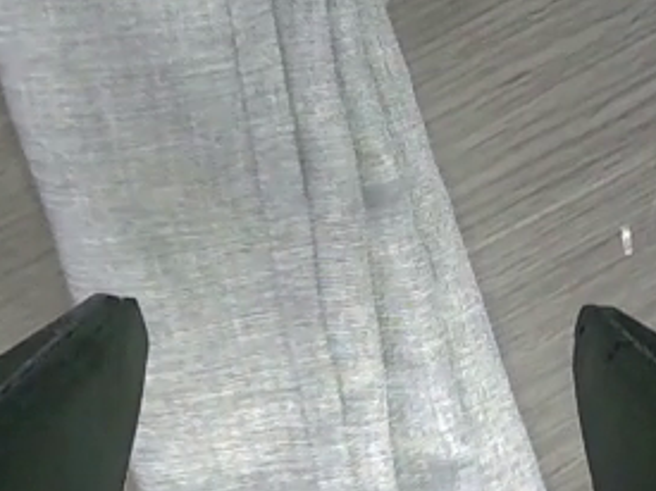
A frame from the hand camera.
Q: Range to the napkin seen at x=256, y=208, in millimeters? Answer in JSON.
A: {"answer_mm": 225}
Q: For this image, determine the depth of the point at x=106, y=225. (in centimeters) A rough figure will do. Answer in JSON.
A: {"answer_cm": 22}
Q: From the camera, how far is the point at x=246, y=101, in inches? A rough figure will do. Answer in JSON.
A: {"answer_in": 9}
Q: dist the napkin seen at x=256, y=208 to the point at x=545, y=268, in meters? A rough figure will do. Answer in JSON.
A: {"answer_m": 0.08}
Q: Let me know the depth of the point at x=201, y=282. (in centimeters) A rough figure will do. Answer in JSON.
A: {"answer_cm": 23}
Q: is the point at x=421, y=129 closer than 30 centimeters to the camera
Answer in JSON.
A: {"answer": true}
